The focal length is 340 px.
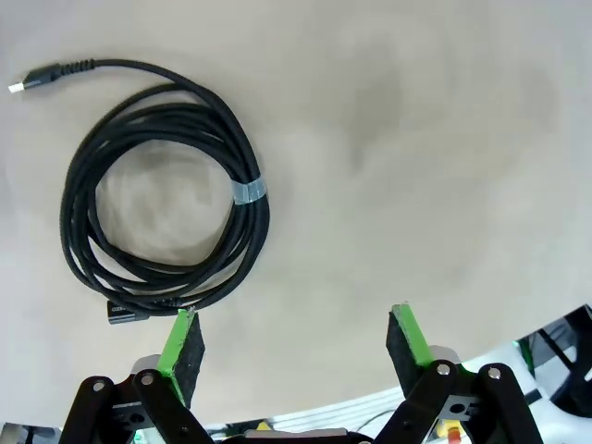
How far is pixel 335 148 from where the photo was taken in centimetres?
20.1

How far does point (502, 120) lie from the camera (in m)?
0.21

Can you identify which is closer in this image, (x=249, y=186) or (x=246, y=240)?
(x=249, y=186)

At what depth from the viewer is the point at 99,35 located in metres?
0.14

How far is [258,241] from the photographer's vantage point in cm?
20.9

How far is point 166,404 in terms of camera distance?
0.08 m

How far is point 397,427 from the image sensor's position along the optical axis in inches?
2.82

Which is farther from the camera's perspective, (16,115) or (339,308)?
(339,308)

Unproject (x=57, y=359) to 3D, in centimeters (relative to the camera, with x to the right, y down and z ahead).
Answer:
(-21.9, 12.1, 23.7)

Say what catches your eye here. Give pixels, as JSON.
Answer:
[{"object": "pale band", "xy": [248, 191]}]

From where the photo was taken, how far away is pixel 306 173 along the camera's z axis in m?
0.20

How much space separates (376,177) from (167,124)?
134mm

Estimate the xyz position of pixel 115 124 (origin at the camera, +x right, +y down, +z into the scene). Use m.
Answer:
(-0.099, -0.057, 0.160)

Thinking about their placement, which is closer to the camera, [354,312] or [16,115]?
[16,115]

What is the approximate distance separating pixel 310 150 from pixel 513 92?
16.9 cm

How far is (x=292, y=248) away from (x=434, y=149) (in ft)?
0.40

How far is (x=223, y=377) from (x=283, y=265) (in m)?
0.13

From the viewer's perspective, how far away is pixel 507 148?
0.23 metres
